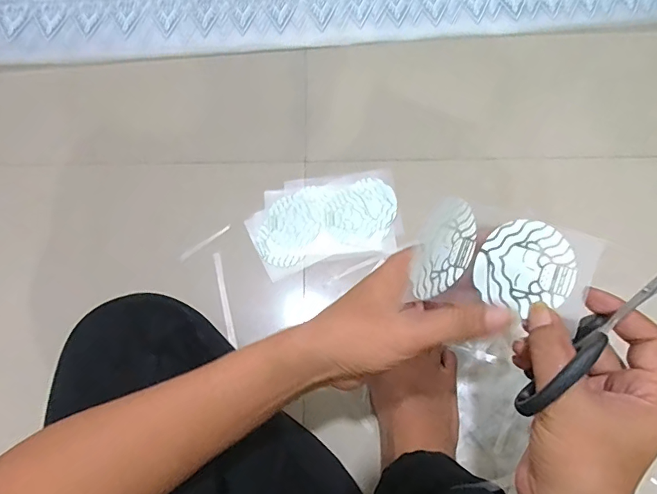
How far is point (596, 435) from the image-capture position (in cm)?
26.8

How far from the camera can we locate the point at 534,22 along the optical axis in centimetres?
64.9

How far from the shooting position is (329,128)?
61.5 centimetres

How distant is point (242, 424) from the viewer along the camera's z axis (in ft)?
1.064

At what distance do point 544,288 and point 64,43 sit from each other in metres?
0.704

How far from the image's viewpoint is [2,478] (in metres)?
0.310

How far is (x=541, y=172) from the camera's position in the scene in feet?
1.859

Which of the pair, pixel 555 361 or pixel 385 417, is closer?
pixel 555 361

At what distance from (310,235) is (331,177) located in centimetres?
8.3

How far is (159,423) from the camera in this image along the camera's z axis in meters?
0.310

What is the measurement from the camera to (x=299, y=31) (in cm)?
65.9

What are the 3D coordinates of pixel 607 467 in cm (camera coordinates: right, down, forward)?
(16.3, 12.8, 26.5)

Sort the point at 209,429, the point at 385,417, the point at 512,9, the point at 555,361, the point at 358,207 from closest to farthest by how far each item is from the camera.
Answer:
the point at 555,361, the point at 209,429, the point at 385,417, the point at 358,207, the point at 512,9

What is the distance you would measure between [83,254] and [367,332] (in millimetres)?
462

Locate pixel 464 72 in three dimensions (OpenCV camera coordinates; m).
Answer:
(0.177, -0.227, 0.600)

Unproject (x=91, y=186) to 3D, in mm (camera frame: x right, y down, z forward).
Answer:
(-301, -76, 583)

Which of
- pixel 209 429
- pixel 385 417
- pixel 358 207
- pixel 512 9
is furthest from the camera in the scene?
pixel 512 9

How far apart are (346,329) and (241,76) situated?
46.6 centimetres

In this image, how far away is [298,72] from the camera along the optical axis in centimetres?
63.6

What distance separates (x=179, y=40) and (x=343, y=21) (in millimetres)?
236

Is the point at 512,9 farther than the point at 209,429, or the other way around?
the point at 512,9

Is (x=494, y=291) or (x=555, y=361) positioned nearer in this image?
(x=555, y=361)

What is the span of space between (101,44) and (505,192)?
1.947 ft
